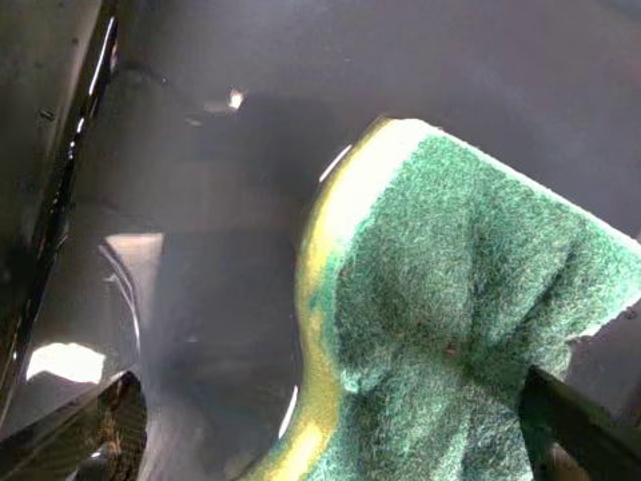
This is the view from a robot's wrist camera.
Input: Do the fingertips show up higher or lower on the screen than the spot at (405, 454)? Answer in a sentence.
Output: In the image, the fingertips appear higher than the spot at (405, 454).
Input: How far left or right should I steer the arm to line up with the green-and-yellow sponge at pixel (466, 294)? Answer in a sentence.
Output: The left/right gap between the gripper fingers and the green-and-yellow sponge at pixel (466, 294) measures 0.027 meters right.
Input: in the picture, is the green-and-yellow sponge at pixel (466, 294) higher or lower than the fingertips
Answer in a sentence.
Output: The green-and-yellow sponge at pixel (466, 294) is higher in the picture.
